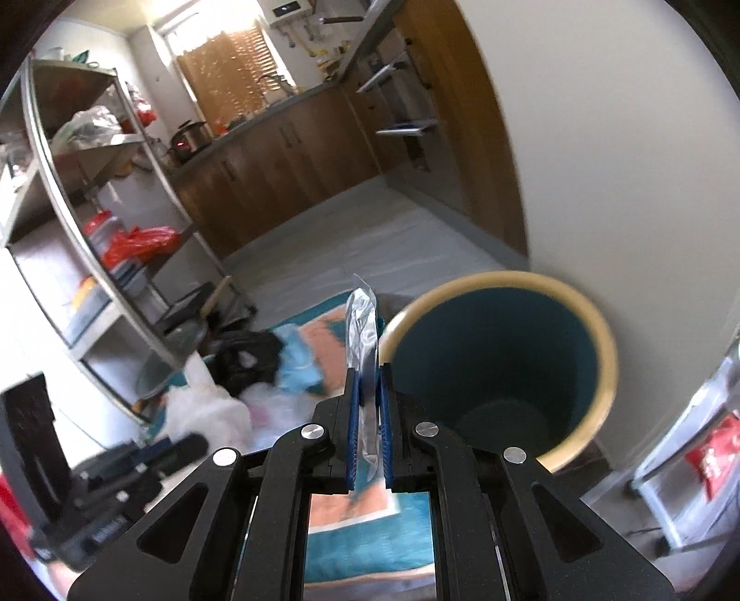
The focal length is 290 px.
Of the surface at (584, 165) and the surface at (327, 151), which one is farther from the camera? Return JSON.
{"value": "surface at (327, 151)"}

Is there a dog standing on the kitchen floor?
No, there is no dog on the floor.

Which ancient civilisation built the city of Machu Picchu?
The Inca civilisation

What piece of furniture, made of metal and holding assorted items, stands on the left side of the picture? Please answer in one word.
Shelf

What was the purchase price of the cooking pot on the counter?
The photo cannot tell.

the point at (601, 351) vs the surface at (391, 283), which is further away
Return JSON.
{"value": "surface at (391, 283)"}

